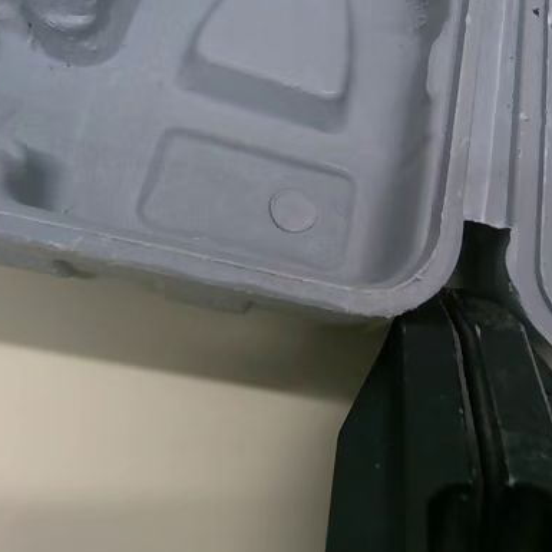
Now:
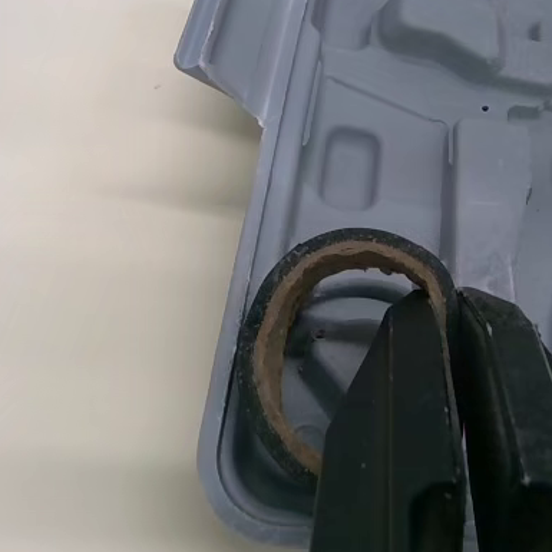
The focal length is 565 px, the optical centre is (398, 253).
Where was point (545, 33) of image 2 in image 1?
out of view
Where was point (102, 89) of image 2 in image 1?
out of view
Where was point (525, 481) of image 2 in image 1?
on the gripper
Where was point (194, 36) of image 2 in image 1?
out of view
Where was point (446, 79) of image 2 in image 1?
out of view
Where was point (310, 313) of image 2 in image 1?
out of view
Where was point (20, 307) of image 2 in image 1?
out of view
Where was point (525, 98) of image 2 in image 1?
out of view
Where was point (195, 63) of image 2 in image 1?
out of view
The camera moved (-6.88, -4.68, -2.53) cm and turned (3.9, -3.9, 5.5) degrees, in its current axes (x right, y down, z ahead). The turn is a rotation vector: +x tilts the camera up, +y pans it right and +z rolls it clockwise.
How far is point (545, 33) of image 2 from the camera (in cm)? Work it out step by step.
Match in image 1: out of view, so can't triangulate
Estimated depth ≈ 17.1 cm
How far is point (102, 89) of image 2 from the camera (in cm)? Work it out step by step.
Match in image 1: out of view, so can't triangulate
Estimated depth ≈ 14.0 cm
